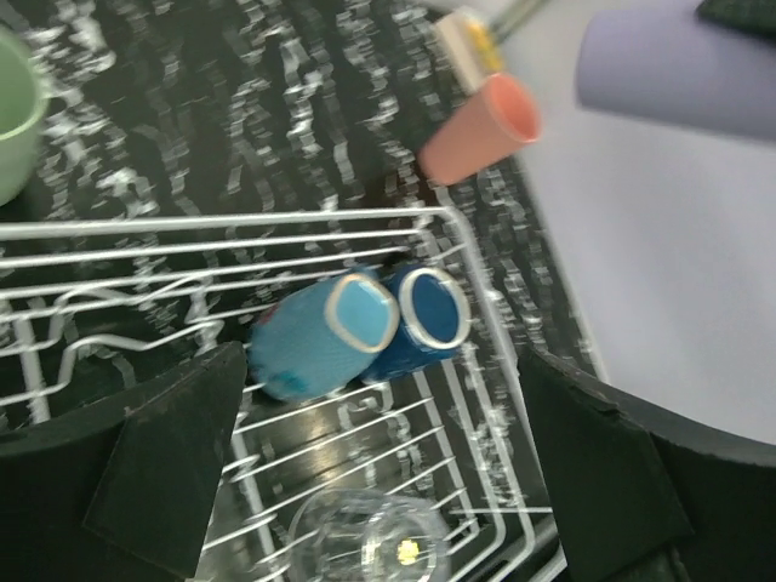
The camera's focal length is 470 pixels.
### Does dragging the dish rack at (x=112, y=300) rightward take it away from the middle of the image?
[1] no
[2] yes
[1]

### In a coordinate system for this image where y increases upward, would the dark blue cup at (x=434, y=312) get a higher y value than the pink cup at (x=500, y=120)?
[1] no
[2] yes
[1]

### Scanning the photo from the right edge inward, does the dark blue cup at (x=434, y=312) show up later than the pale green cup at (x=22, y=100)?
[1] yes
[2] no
[2]

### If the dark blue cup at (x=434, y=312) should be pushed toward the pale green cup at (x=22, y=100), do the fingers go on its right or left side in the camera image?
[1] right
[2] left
[1]

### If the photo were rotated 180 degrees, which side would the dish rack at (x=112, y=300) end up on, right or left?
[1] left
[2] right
[2]

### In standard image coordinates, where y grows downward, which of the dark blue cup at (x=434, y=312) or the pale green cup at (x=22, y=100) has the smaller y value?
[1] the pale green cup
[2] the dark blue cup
[1]

